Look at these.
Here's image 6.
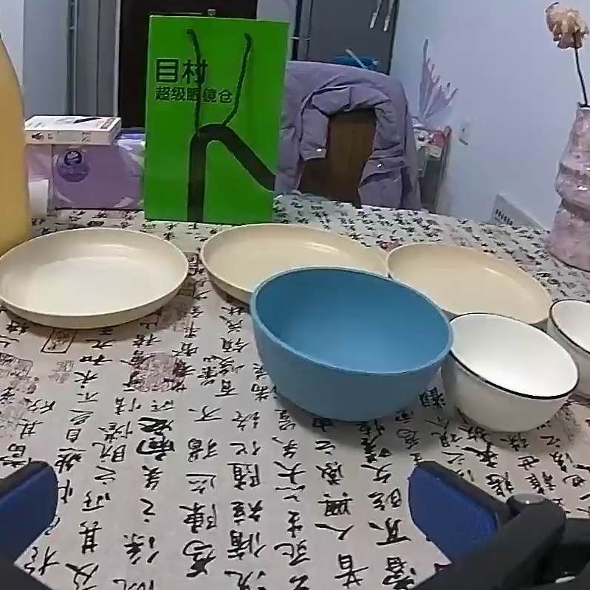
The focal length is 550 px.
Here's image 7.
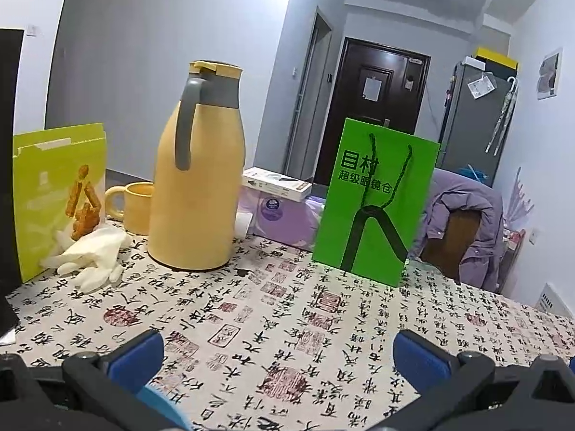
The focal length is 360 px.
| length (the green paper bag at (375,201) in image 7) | 268 millimetres |
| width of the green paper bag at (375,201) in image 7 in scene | 171 millimetres |
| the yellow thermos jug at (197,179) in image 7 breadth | 130 millimetres |
